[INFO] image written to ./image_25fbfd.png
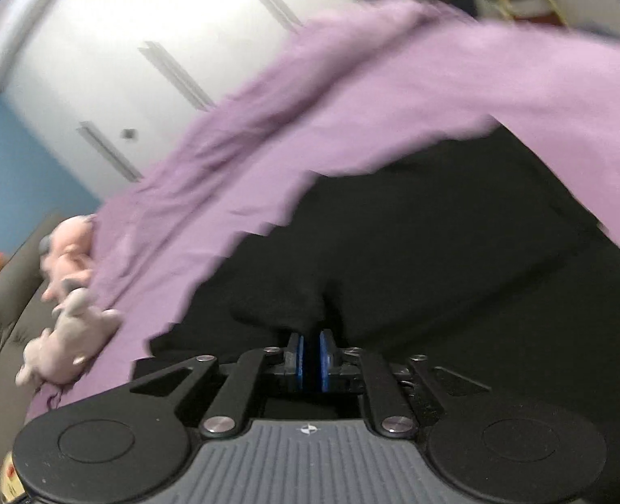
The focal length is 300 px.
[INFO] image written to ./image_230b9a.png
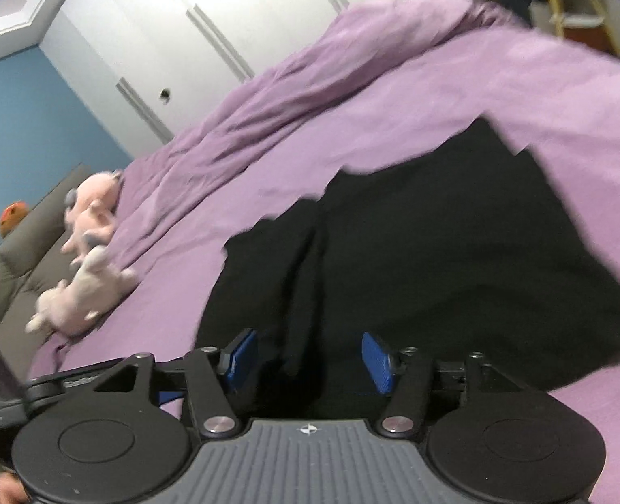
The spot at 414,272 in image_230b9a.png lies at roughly 190 millimetres from the camera.
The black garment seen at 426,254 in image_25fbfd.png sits 181 millimetres from the camera.
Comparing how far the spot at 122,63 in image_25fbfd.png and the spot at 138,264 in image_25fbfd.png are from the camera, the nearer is the spot at 138,264 in image_25fbfd.png.
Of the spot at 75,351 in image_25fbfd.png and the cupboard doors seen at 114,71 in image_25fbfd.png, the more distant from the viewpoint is the cupboard doors seen at 114,71 in image_25fbfd.png.
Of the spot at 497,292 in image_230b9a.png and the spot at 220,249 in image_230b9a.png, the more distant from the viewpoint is the spot at 220,249 in image_230b9a.png.
